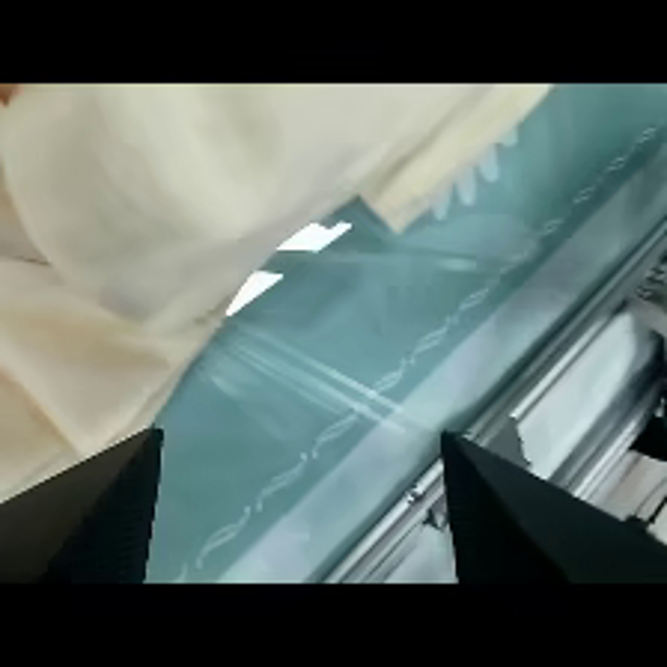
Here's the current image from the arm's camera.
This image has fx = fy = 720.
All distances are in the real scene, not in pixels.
pixel <471, 376> distance from pixel <415, 209> = 11.7cm
pixel <415, 209> camera range = 31.9cm
distance from camera to pixel <522, 480> = 9.7cm
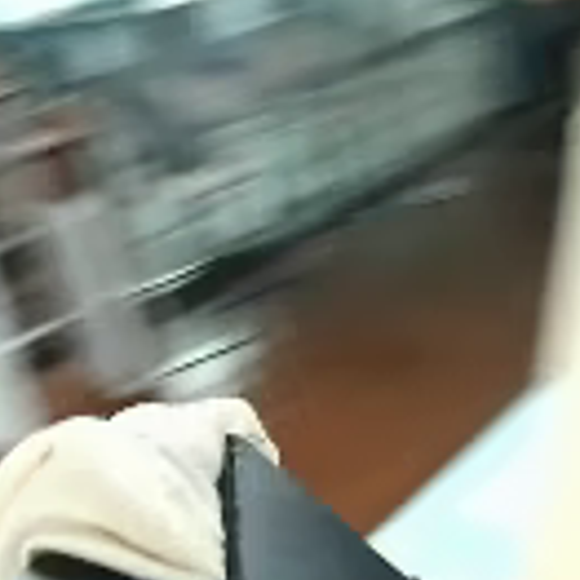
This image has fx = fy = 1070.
pixel <81, 19> distance from pixel <210, 294> = 96.1cm
pixel <81, 19> camera range = 312.7cm
distance from camera to pixel <210, 294> = 349.7cm
